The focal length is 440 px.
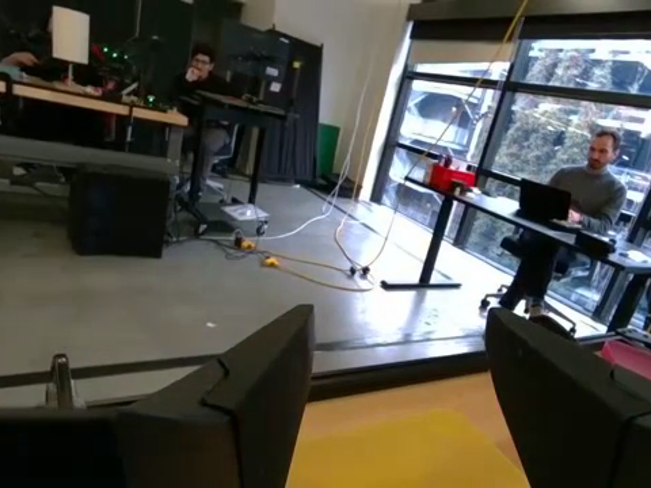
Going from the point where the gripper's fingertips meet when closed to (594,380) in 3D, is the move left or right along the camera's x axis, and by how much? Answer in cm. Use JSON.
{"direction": "right", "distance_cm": 2.3}

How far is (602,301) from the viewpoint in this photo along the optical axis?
10.152 feet

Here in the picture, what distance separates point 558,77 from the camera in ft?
12.029

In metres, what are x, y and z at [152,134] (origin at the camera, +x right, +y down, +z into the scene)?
(-1.085, -0.689, 2.856)

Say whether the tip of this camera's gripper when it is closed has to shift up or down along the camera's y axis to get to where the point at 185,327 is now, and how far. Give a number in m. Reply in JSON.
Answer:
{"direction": "down", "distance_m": 0.366}

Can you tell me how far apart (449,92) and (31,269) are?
4.060m

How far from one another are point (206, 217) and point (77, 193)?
957 millimetres

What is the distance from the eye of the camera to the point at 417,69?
5043 mm

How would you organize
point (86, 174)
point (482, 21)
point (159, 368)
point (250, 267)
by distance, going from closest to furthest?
point (159, 368) < point (86, 174) < point (250, 267) < point (482, 21)

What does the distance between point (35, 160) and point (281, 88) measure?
1.615 metres

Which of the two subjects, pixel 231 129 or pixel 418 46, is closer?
pixel 231 129

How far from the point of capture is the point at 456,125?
4.585 meters

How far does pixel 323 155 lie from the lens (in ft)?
17.727

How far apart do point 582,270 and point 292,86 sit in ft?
8.041

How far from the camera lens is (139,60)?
333.7 cm

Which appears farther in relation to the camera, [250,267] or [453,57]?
[453,57]

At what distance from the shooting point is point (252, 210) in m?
3.567

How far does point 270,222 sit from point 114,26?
1995 mm

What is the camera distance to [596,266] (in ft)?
10.131

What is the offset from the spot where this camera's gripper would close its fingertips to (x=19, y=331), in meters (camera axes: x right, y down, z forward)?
(-1.221, 0.326, 1.699)

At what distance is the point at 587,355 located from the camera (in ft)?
0.243

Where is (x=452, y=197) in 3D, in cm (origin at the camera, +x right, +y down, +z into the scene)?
(75.9, -27.9, 257.4)

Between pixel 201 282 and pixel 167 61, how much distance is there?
224.8cm

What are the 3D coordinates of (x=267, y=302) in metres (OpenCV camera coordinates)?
(-0.316, 0.329, 2.475)

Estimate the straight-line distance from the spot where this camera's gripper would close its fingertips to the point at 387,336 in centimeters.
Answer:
233.2

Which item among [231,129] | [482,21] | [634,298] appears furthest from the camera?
[482,21]

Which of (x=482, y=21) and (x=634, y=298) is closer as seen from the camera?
(x=634, y=298)
